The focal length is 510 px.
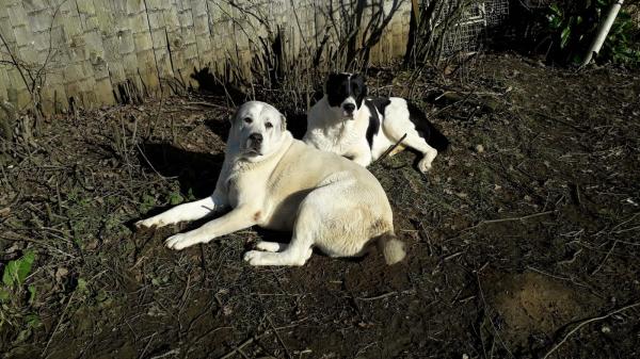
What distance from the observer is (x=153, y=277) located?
11.5 ft

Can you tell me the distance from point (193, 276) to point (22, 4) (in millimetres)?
3166

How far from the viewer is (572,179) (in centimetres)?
485

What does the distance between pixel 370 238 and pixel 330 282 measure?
1.38ft

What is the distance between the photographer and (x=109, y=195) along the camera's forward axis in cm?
418

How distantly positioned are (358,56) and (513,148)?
232 centimetres

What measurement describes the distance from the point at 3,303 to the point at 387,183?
316cm

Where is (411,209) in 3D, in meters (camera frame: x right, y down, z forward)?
(0.79, 0.26, 4.43)

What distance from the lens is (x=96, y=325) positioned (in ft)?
10.3

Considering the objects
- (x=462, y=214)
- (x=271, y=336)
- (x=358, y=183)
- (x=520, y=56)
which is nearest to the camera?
(x=271, y=336)

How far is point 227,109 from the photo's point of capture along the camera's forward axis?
565cm

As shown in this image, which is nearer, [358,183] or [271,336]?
[271,336]

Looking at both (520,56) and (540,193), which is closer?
(540,193)

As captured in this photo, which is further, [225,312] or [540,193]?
[540,193]

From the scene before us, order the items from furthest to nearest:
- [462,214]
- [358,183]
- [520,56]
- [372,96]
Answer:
[520,56], [372,96], [462,214], [358,183]

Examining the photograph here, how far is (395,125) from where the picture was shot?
5.41 m

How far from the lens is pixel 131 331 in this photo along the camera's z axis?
310 cm

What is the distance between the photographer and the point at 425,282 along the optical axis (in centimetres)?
360

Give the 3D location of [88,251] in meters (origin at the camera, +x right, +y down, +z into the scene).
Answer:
(-1.66, 0.52, 3.65)

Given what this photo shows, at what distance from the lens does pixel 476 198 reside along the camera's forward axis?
460cm

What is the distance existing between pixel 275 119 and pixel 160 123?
6.76ft

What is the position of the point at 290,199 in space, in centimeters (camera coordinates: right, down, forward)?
(-22, 15, 386)

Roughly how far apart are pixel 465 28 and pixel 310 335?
5.67 m
